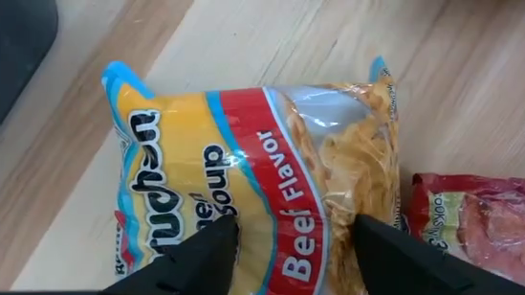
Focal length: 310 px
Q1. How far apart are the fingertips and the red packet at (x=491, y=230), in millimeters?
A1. About 74mm from the red packet at (x=491, y=230).

